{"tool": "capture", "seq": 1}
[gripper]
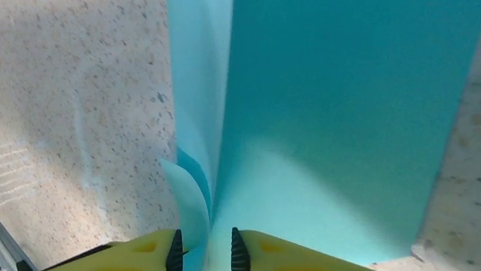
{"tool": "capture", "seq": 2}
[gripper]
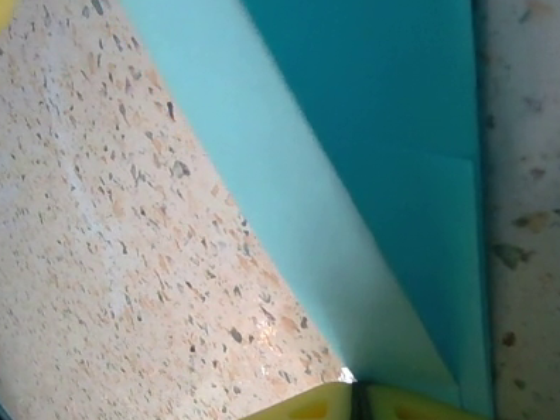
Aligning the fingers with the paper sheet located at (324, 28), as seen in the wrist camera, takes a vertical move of 62 mm up.
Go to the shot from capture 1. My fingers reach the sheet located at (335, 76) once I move 35 mm right, 39 mm up and 23 mm forward.
